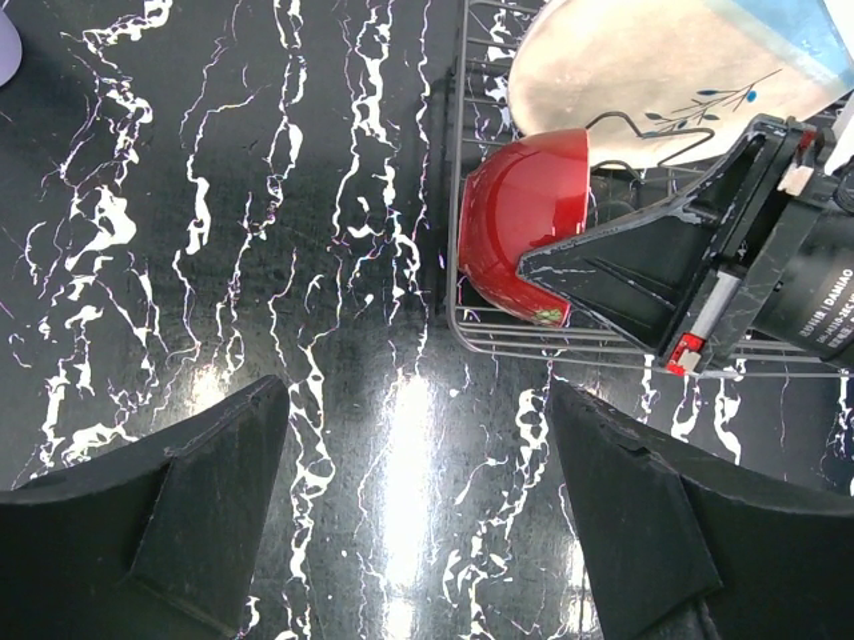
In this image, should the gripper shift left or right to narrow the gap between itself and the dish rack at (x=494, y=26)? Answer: right
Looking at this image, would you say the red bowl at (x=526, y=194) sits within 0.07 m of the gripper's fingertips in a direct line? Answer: No.
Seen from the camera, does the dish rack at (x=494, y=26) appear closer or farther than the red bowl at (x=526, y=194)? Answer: farther
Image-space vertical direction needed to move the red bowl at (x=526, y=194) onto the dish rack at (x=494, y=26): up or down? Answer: up
